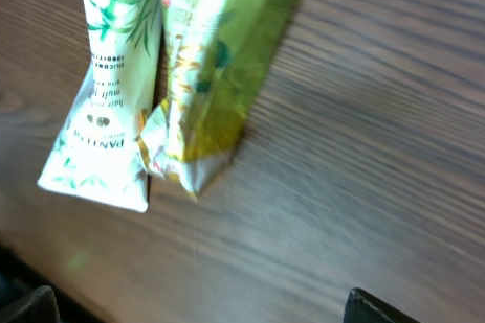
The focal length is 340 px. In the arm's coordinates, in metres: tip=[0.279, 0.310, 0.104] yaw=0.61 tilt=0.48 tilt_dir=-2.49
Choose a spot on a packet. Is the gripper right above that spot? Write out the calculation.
Packet: at (93, 168)
Going straight down, the gripper lands at: (295, 167)
Offset right in the image ~ -0.114 m
Offset up in the image ~ -0.011 m
Image right, in the arm's axes = (cos(yaw), sin(yaw)) = (cos(0.61), sin(0.61)) = (0.820, 0.573)
Image up, in the arm's axes = (-sin(yaw), cos(yaw)) = (-0.573, 0.820)
Move = offset right * image right + offset up * image up = -0.114 * (0.820, 0.573) + (-0.011) * (-0.573, 0.820) = (-0.087, -0.074) m
Goal = tip + move = (0.279, 0.310) + (-0.087, -0.074) = (0.192, 0.236) m
Length of the move = sqrt((-0.087)**2 + (-0.074)**2) = 0.114 m
Lined up (within 0.02 m)? 0.114 >= 0.02, so no
